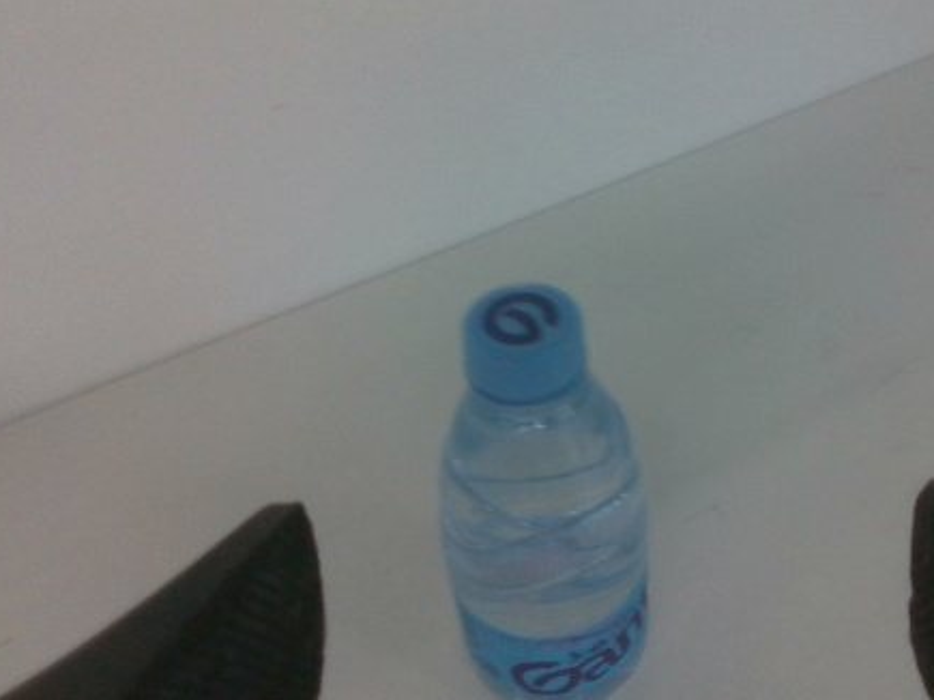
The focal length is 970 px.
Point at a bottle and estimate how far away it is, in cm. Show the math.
Pixel: (542, 497)
Endpoints: (440, 495), (640, 491)
Size in pixels = sqrt((640 - 440)**2 + (495 - 491)**2) = 200 px
Physical size ~ 5.9 cm
Distance from the camera = focal length * physical size / size in pixels = 970 * 5.9 / 200 = 28.6 cm
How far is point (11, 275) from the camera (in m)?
0.42
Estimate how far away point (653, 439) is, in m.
0.43
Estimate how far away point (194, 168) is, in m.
0.43
